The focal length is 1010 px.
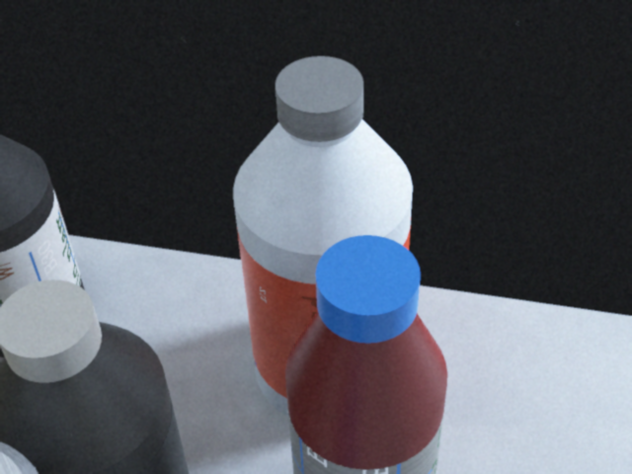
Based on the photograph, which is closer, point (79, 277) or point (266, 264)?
point (266, 264)

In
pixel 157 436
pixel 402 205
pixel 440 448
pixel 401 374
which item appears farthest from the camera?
pixel 440 448

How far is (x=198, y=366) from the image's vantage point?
468 mm

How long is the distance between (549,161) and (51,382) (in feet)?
2.134

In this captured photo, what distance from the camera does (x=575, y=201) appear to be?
3.002 ft

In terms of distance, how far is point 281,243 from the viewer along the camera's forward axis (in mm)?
362

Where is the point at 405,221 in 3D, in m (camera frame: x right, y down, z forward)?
(0.033, -0.006, 0.376)

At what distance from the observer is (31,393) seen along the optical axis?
12.37 inches

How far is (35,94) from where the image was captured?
3.142ft

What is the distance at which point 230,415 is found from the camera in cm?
45.0

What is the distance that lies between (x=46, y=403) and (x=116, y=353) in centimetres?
2.7

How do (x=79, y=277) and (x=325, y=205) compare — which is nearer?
(x=325, y=205)

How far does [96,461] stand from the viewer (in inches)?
12.66

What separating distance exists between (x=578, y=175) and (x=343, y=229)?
579 millimetres

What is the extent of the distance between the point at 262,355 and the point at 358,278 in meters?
0.149

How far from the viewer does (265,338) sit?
0.415 meters

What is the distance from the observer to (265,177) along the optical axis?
1.191 ft

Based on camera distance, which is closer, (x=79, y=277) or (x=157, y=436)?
(x=157, y=436)

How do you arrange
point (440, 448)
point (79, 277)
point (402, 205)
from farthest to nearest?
point (79, 277) > point (440, 448) > point (402, 205)

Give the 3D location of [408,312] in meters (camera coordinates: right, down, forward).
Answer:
(0.026, 0.021, 0.288)

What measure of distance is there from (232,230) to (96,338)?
0.732 metres

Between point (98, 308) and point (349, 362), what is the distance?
0.225 meters

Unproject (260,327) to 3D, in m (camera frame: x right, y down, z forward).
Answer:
(-0.023, 0.037, 0.413)
